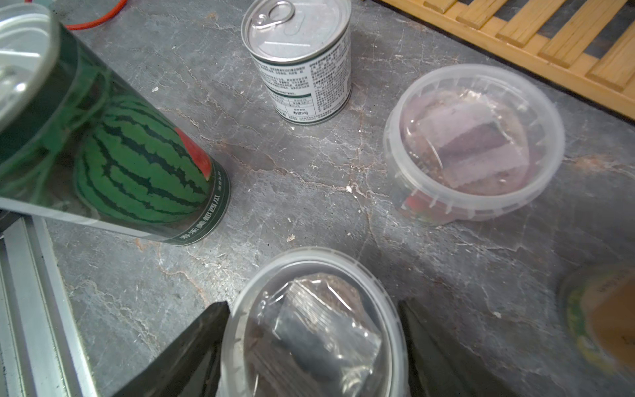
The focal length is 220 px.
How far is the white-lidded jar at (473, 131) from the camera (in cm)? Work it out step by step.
Actual size ≈ 7.2 cm
Endpoints: (467, 64), (481, 220)
Apparent size = √((481 - 467)² + (220 - 64)²) = 157 px
Distance = focal length · actual size / apparent size = 220 · 7.2 / 157 = 10.1 cm
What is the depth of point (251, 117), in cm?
20.8
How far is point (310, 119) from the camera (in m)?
0.187
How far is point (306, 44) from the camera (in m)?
0.144
